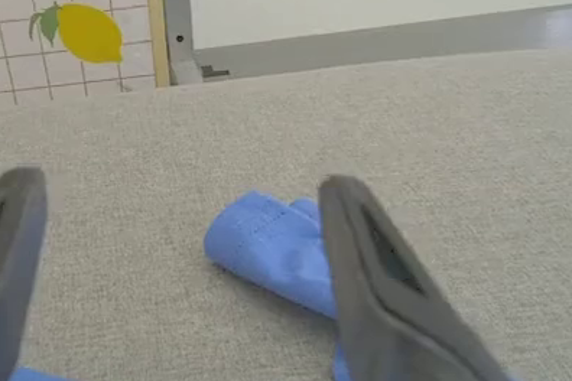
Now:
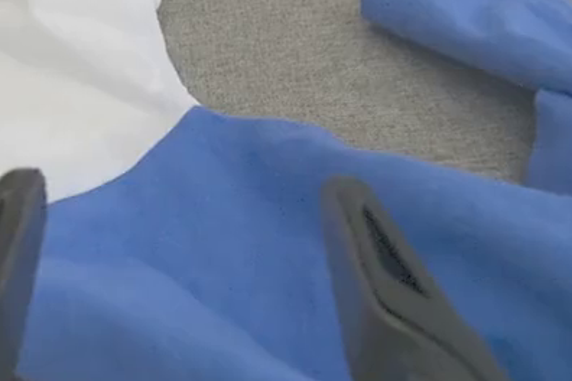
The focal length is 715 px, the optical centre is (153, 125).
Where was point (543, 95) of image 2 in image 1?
[333, 315]
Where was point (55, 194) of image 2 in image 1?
out of view
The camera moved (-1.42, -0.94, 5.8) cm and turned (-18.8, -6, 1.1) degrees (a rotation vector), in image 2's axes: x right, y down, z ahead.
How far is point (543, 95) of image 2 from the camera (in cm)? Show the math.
Same point in image 1: (333, 315)
Lens distortion: small
Without the rotation = (333, 315) rotated by (18.8, 6, -1.1) degrees = (410, 74)
Shift in x = 410 - 543 = -133 px
Pixels from centre = 410 - 153 = 257 px
Depth = (focal length · move right - pixels from centre · move ahead) / shift = (715 · (-1.42) - 257 · 5.8) / (-133) = (-1015.3 - 1490.6) / (-133) = -2505.9 / (-133) = 18.8 cm
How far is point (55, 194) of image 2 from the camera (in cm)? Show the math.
Same point in image 1: out of view, so can't triangulate
Estimated depth ≈ 19.8 cm
